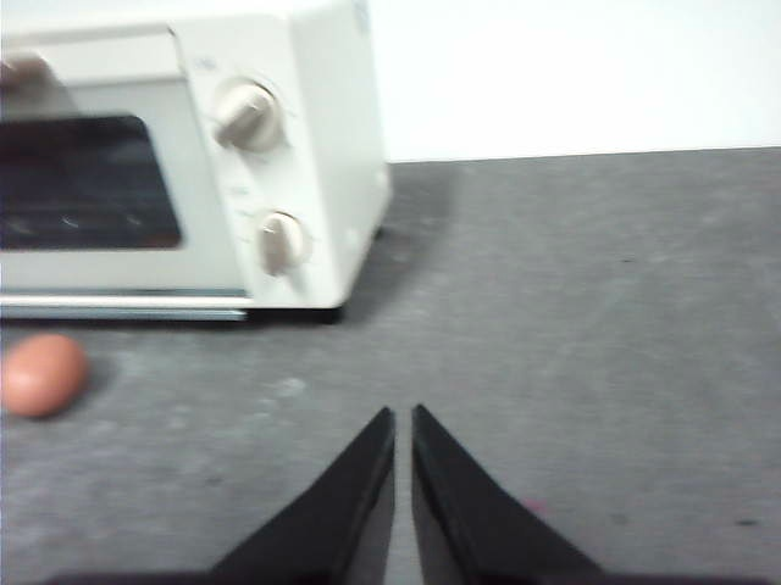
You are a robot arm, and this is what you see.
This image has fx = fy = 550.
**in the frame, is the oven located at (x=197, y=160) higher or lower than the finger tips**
In the frame, the oven located at (x=197, y=160) appears higher than the finger tips.

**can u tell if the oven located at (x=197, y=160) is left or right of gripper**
It's left for the oven located at (x=197, y=160).

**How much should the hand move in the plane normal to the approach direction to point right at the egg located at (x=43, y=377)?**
Move the gripper 20.9 cm to the left and 9.2 cm down.

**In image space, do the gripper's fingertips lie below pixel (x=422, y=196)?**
Yes.

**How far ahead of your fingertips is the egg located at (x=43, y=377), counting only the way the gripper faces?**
I'd say 17.9 cm.

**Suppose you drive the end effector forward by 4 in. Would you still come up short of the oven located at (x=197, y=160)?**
Yes.

